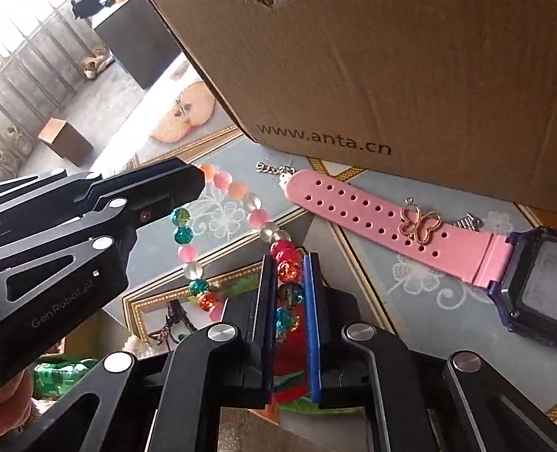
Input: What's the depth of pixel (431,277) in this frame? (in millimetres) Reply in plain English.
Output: 120mm.
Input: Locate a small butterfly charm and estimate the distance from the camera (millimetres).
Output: (419,227), 128mm
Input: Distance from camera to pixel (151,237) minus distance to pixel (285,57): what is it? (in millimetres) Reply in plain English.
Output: 91mm more distance.
